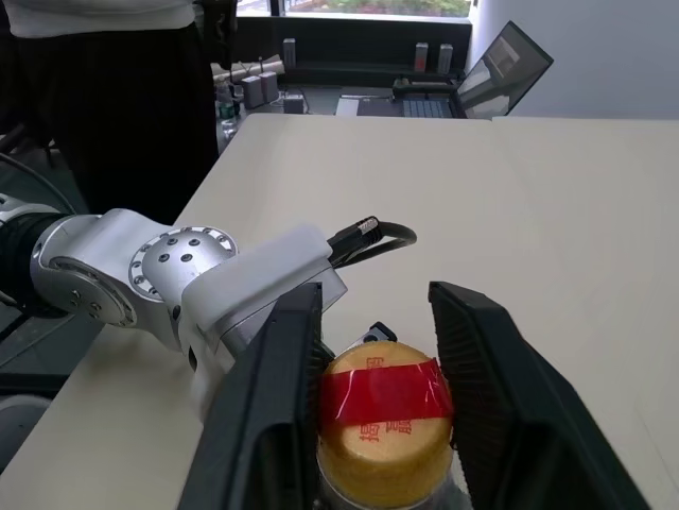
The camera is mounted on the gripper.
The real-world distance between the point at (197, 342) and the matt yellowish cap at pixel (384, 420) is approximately 10.4 centimetres.
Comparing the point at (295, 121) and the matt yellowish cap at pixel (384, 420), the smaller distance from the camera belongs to the matt yellowish cap at pixel (384, 420).
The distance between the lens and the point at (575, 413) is 6.3 centimetres.
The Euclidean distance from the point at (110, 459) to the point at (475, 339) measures 26.4 centimetres.
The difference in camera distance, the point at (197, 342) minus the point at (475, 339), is 8.6 centimetres.
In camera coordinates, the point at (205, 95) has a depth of 75.8 centimetres.
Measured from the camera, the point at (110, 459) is 25.4 centimetres away.
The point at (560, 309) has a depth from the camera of 34.2 centimetres.
